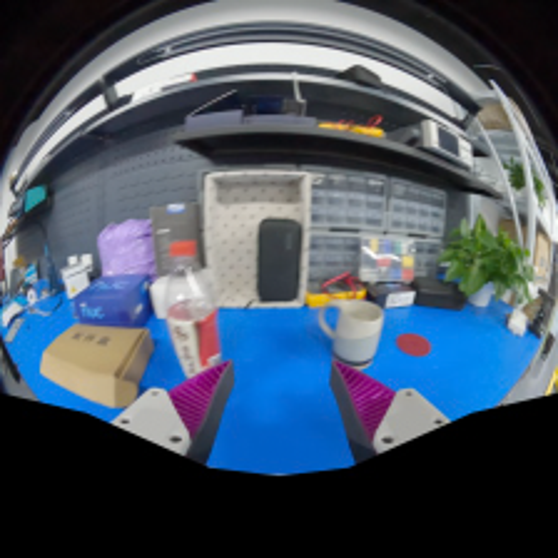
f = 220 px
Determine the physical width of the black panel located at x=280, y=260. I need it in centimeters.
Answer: 10.5 cm
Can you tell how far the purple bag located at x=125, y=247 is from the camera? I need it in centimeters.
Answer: 50.8 cm
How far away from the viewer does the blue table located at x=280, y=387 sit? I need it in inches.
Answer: 12.4 in
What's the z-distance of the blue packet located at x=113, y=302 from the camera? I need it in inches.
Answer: 14.4 in
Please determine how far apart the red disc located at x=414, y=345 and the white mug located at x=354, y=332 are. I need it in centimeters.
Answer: 19.9 cm
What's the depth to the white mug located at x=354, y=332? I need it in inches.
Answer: 12.8 in
